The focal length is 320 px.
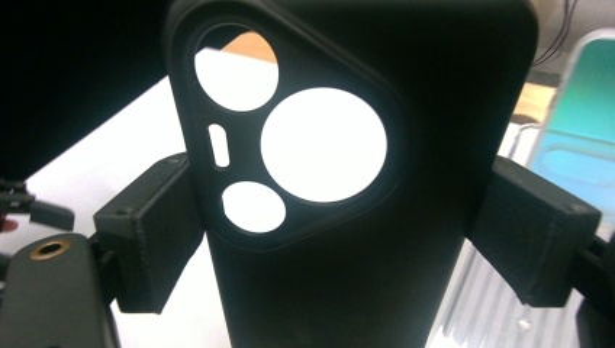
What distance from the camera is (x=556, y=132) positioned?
0.781ft

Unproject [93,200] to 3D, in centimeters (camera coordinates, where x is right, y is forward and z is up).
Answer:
(-28.6, 42.1, -3.5)

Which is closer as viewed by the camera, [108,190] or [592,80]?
[592,80]

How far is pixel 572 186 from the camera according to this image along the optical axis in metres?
0.256

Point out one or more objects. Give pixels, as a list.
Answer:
- phone case (363, 218)

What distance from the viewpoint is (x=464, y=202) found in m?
0.081

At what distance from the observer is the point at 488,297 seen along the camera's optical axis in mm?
239

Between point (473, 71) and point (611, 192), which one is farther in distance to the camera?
point (611, 192)

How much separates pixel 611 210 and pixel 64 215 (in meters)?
0.492

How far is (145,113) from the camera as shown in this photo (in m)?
0.526

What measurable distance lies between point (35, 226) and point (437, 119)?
517mm

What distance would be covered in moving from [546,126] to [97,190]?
0.513 meters

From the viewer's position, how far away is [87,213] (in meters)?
0.406

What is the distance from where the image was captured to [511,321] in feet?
0.744

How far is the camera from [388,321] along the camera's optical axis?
0.100m

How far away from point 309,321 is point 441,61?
8.3 cm

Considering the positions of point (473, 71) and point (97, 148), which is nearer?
point (473, 71)

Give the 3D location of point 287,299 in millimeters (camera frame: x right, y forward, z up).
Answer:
(-6, 97, -38)
